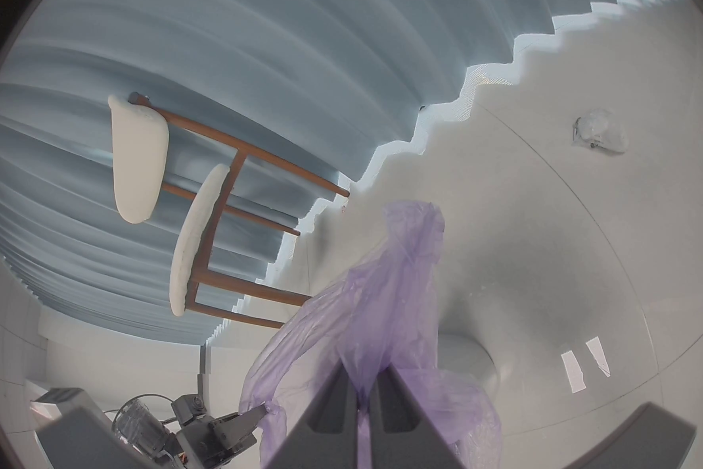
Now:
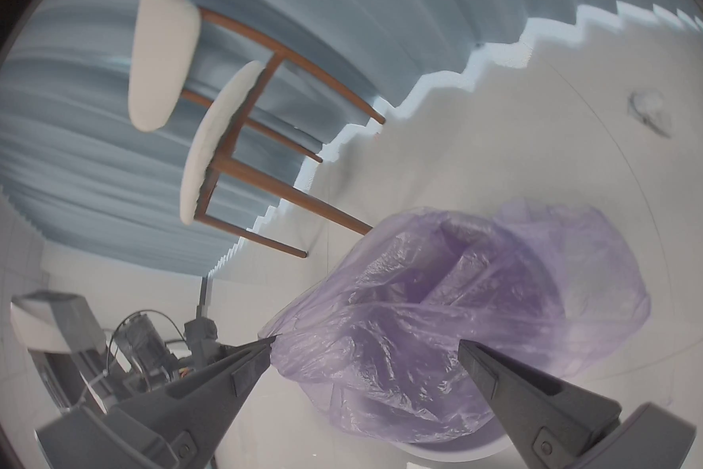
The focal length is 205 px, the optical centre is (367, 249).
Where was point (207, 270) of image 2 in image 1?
[204, 339]
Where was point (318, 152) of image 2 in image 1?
[295, 227]
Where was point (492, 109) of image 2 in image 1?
[441, 172]
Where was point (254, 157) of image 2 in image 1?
[236, 238]
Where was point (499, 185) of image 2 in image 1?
[454, 251]
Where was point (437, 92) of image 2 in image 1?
[392, 160]
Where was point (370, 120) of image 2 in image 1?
[336, 196]
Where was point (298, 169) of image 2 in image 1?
[279, 243]
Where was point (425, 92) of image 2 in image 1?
[382, 161]
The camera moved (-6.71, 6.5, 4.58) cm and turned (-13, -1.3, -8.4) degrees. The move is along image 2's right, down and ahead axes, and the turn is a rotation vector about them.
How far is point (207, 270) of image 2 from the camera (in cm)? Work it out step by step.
Same point in image 1: (204, 339)
Lens distortion: too large to triangulate
Depth ≈ 237.7 cm
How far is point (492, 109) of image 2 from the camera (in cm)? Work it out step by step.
Same point in image 1: (441, 172)
Lens distortion: too large to triangulate
Depth ≈ 38.1 cm
